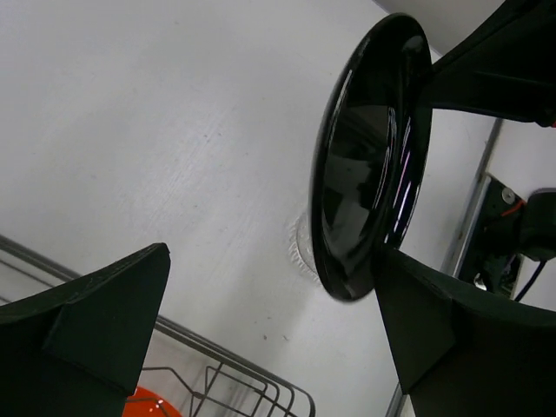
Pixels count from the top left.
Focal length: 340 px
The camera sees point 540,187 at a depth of 63cm.
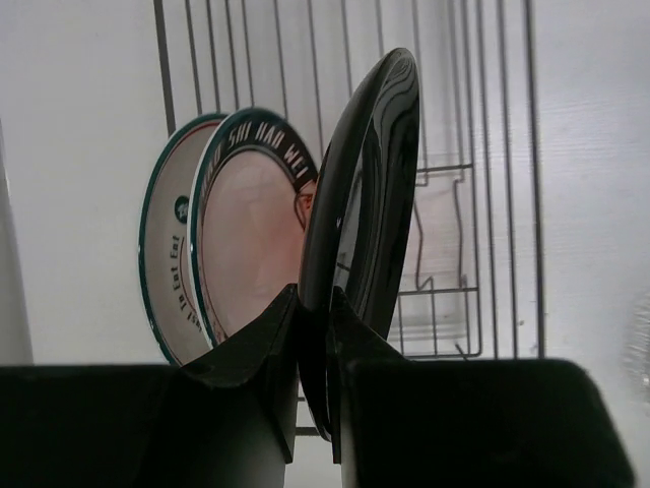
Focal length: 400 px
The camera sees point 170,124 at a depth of 40cm.
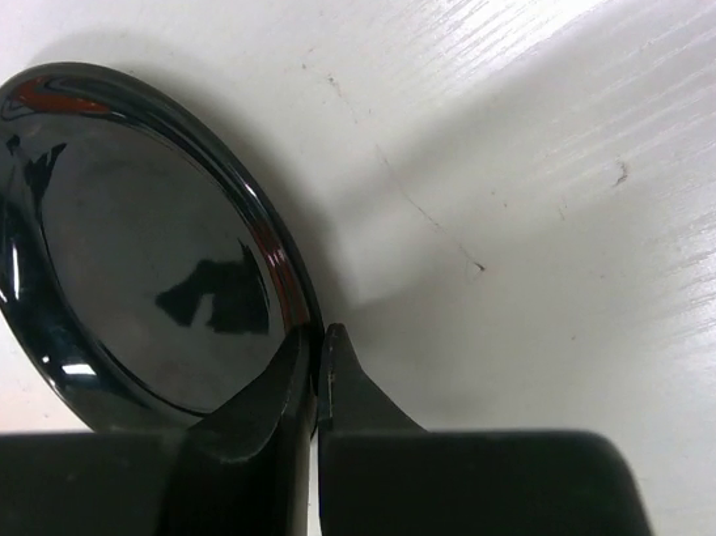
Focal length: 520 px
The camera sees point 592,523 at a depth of 3cm.
